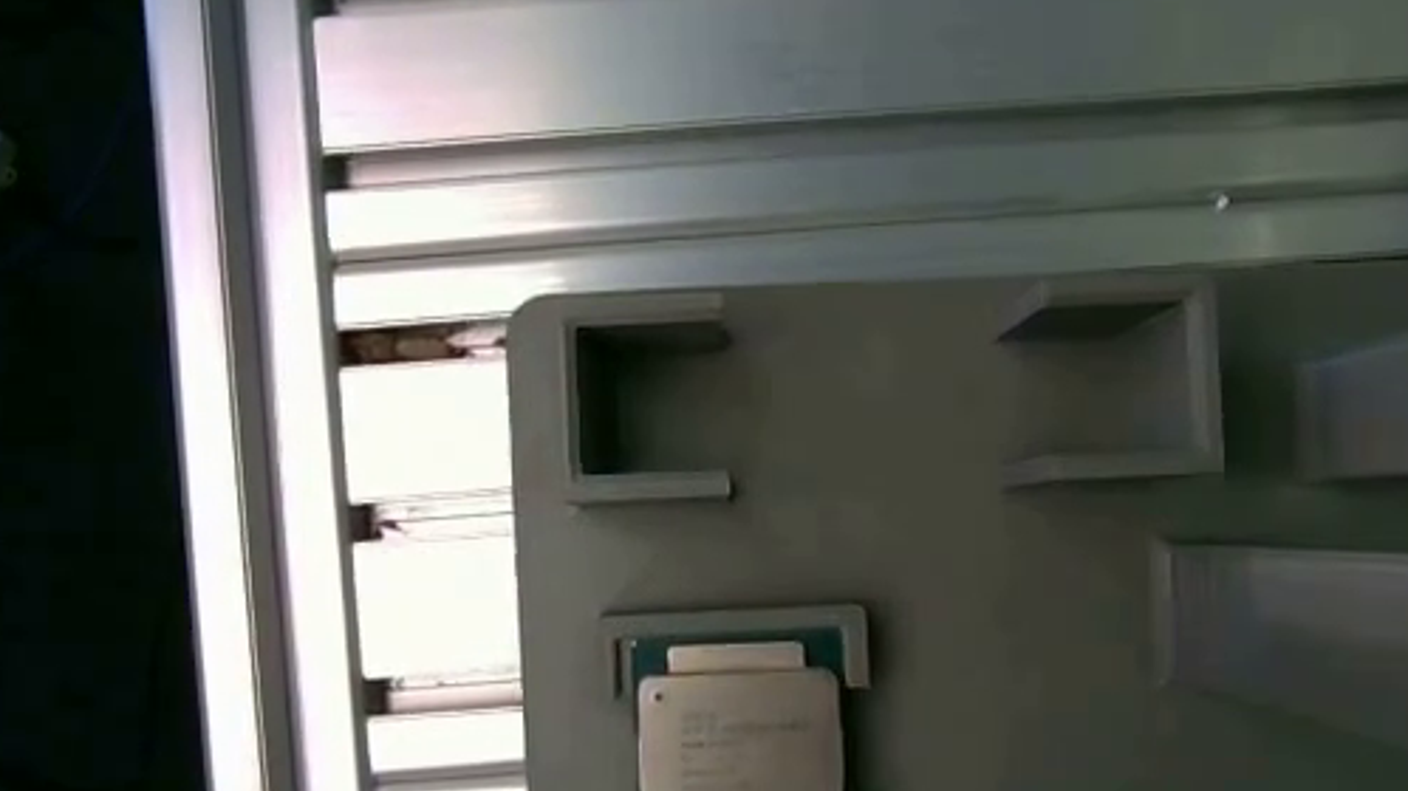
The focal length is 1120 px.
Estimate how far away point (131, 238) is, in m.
1.066
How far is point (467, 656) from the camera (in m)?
0.254
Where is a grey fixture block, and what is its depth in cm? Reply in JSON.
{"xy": [1118, 394], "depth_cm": 24.8}
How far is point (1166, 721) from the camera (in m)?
0.250
